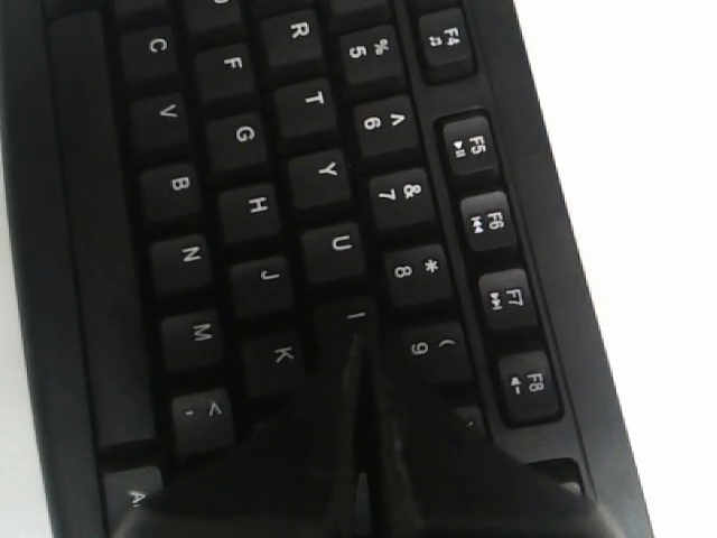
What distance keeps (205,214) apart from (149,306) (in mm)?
27

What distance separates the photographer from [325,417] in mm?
80

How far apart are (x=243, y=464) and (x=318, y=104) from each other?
9.7 cm

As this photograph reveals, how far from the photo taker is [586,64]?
0.512 feet

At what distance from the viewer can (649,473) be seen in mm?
142

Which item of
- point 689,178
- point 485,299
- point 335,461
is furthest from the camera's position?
point 689,178

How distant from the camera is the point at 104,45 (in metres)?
0.15

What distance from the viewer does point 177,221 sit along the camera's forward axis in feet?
0.46

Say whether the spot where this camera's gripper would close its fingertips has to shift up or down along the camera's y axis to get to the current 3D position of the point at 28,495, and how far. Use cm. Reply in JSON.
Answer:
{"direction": "down", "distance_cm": 3.5}

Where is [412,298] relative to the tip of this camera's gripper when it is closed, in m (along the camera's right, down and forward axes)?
(0.012, -0.021, 0.011)

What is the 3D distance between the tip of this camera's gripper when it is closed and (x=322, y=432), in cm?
4.6

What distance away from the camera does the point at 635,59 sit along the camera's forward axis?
0.16 meters

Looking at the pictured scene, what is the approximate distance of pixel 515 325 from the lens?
12.8cm

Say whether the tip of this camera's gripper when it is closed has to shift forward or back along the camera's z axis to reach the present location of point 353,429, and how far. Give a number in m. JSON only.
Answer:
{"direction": "back", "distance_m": 0.042}

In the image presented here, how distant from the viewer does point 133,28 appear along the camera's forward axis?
149 millimetres

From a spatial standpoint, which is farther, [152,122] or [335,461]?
[152,122]

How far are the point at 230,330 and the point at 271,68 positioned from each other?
6.7 cm

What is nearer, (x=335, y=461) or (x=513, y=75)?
(x=335, y=461)

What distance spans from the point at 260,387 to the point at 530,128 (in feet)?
0.30

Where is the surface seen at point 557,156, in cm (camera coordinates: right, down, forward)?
(5.5, -2.5, 15.3)

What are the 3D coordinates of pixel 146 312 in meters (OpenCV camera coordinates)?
(-0.053, 0.016, 0.138)

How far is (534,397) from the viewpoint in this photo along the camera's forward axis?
12.6 centimetres

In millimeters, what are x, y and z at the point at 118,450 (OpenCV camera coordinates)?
(-58, 50, 136)

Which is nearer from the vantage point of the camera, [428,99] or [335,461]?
[335,461]

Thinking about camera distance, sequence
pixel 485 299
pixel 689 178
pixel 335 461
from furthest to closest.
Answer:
1. pixel 689 178
2. pixel 485 299
3. pixel 335 461

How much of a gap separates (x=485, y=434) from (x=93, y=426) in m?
0.10

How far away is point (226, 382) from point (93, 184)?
6.2 centimetres
